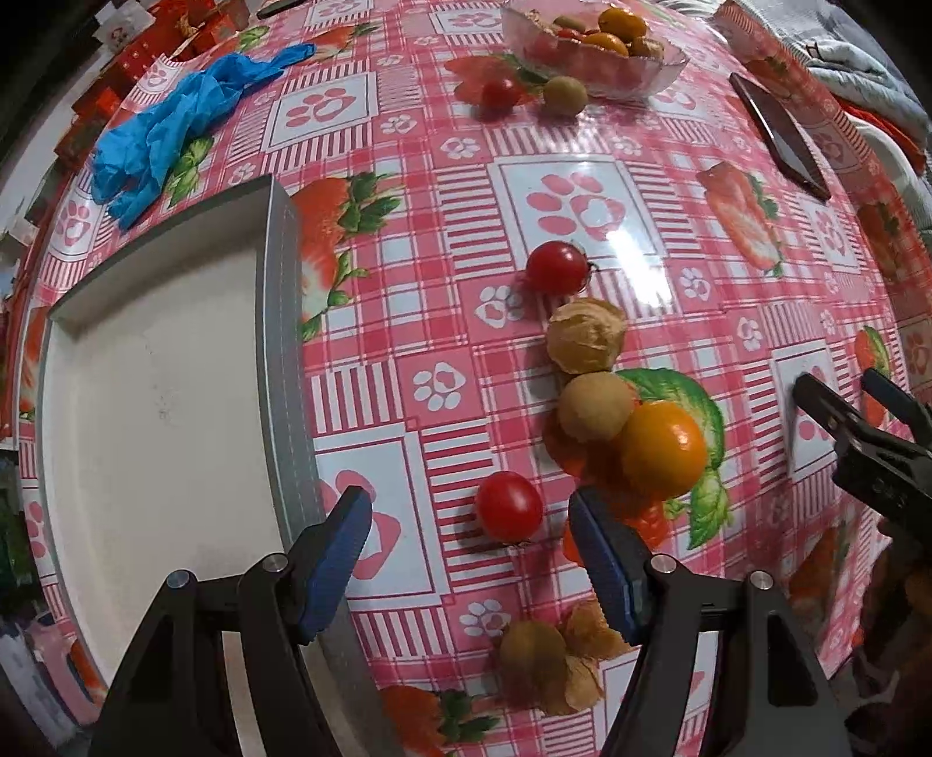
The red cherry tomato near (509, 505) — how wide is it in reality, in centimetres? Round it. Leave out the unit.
2

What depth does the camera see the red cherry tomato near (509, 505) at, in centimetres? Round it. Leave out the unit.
11

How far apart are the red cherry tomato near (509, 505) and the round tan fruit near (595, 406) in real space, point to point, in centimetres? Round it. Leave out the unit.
4

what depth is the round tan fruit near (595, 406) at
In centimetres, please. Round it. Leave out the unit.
12

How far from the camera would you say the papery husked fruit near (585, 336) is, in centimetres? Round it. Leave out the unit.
12

